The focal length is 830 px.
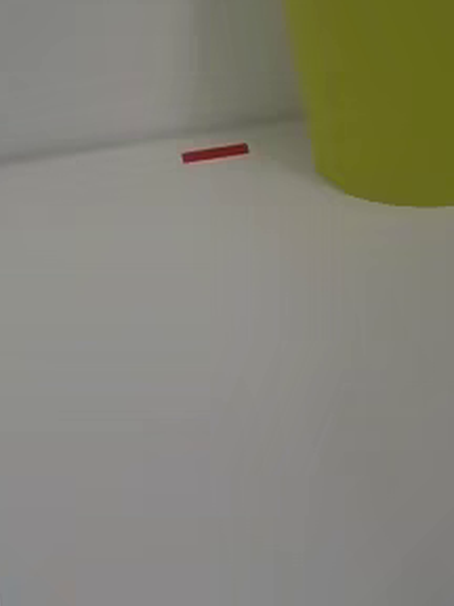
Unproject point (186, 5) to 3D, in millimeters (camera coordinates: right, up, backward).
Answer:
(-26, 195, -557)

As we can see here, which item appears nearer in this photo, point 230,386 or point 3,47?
point 230,386

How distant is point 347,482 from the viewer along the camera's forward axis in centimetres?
28.4

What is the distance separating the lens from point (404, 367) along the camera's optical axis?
338 mm

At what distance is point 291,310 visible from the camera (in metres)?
0.39

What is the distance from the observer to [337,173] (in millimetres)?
496

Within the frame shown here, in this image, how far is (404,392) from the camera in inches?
12.77

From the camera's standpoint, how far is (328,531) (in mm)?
265

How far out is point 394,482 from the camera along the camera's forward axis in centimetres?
28.0

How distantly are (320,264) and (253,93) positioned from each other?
0.694ft

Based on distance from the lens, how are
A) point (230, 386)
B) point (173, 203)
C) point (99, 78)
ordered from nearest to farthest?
point (230, 386) < point (173, 203) < point (99, 78)

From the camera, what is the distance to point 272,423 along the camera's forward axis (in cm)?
31.9

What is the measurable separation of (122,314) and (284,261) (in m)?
0.09

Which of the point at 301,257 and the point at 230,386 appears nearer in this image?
the point at 230,386

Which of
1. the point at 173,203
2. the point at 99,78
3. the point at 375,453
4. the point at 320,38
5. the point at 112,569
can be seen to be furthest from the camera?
the point at 99,78

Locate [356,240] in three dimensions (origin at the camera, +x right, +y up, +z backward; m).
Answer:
(0.070, 0.033, -0.440)

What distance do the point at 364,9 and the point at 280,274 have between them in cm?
13.9

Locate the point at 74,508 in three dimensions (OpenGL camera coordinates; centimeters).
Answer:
(-5.3, -7.3, -29.5)

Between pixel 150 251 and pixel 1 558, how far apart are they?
0.22 m

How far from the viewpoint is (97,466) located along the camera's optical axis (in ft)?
1.03

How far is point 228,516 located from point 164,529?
21mm

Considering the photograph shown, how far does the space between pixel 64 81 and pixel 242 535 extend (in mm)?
398
